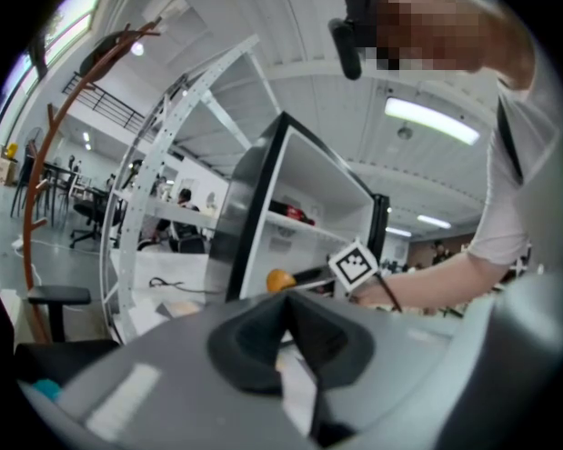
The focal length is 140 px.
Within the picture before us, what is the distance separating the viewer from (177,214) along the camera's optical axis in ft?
1.272

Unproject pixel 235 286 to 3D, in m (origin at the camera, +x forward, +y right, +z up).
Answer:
(0.187, -0.068, -0.091)

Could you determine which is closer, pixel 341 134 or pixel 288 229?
pixel 288 229

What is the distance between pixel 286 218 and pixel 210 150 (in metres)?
0.785

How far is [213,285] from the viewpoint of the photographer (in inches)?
10.63

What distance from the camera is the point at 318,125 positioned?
5.998 feet

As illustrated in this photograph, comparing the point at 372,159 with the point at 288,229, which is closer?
the point at 288,229

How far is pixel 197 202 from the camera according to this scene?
357.7cm

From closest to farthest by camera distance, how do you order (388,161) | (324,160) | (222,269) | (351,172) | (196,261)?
1. (222,269)
2. (324,160)
3. (351,172)
4. (196,261)
5. (388,161)

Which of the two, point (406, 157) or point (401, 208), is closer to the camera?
point (406, 157)

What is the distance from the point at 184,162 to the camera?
353.9 cm

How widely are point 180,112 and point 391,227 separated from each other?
5.500 metres

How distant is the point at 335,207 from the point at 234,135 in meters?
0.540

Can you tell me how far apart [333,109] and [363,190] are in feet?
6.156

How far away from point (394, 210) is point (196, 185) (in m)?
6.057

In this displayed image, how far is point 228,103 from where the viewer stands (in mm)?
755

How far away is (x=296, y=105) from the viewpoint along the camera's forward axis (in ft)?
5.119

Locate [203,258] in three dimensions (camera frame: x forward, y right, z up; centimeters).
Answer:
(98.2, -61.4, -26.6)

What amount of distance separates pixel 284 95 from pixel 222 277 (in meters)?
2.202

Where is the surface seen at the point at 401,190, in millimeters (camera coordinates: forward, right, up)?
(2563, 2847, 815)

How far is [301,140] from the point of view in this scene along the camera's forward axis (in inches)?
9.29

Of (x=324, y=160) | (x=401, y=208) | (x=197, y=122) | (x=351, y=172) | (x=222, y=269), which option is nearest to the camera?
(x=222, y=269)

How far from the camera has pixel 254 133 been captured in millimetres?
1067
